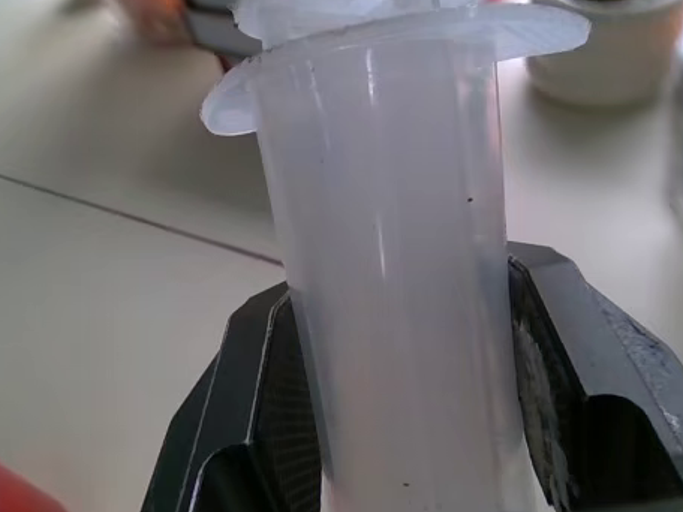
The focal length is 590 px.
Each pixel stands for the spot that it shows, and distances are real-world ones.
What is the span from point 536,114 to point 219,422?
0.33 m

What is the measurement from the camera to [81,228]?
348 mm

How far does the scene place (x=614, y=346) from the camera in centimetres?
6.5

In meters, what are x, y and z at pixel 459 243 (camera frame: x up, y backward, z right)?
(0.002, -0.079, 0.016)

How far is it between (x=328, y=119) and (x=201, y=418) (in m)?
0.04

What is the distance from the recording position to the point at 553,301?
7.3 centimetres

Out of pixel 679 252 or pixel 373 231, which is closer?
pixel 373 231

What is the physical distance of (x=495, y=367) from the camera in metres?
0.08

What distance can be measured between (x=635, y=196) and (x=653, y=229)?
0.072ft

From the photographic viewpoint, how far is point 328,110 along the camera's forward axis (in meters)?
0.08

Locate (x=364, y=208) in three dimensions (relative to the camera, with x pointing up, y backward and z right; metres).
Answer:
(0.006, -0.078, 0.003)

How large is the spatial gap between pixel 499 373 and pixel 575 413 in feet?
0.07

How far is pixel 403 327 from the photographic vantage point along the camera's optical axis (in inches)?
3.18

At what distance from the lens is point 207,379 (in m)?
0.07

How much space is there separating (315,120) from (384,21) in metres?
0.01

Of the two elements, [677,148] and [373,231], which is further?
[677,148]

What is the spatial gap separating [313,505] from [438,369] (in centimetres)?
2.5

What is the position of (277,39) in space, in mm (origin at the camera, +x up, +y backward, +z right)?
(29, -79, -9)

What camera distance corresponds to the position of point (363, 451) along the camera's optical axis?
8.6 centimetres

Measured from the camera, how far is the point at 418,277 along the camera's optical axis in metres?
0.08
